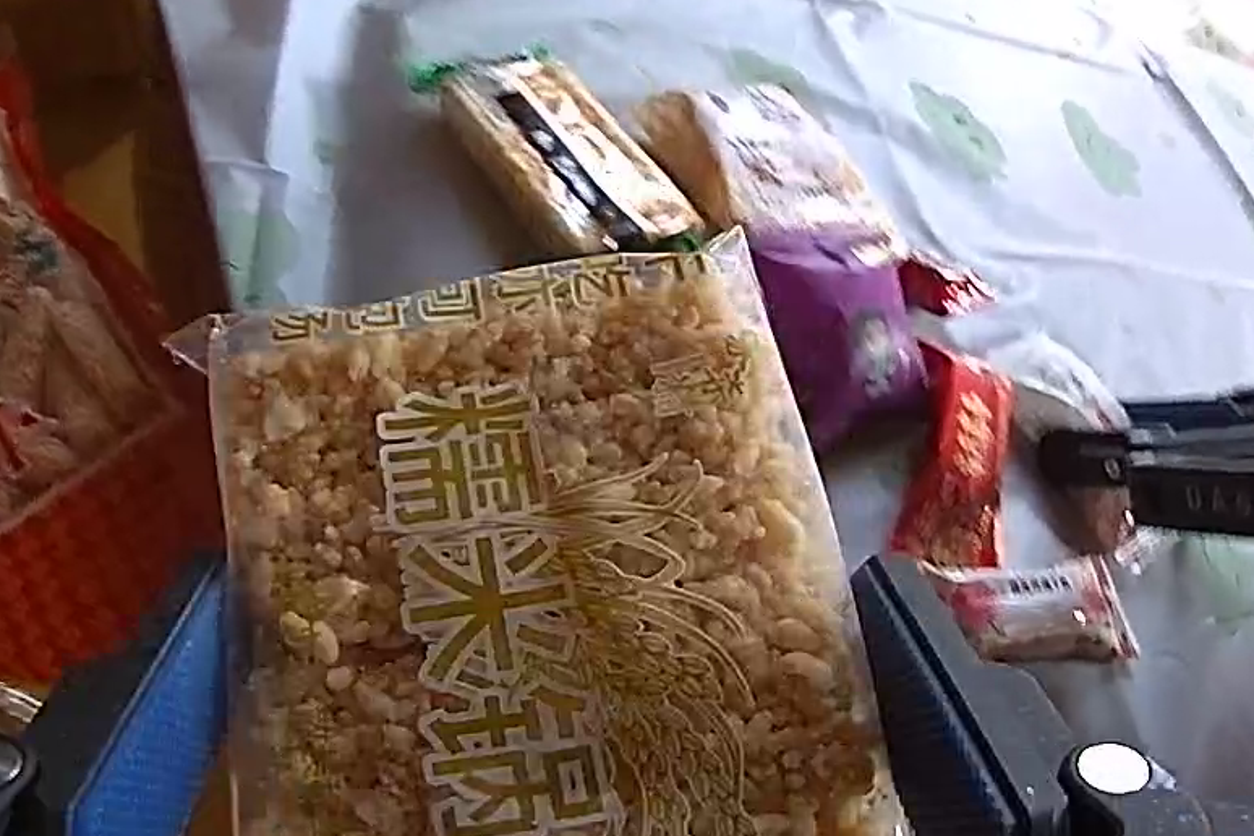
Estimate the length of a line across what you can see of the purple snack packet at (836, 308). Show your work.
Physical size ≈ 5.5 cm
Edges: (817, 234), (865, 419)
Apparent size = sqrt((865 - 817)^2 + (419 - 234)^2) = 191 px
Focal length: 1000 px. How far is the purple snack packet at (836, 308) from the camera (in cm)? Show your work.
Distance from the camera = focal length * physical size / apparent size = 1000 * 5.5 / 191 = 28.8 cm
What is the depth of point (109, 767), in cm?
7.1
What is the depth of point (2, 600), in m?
0.185
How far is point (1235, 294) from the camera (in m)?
0.390
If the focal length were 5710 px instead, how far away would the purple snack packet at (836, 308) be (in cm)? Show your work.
Distance from the camera = focal length * physical size / apparent size = 5710 * 5.5 / 191 = 164.4 cm
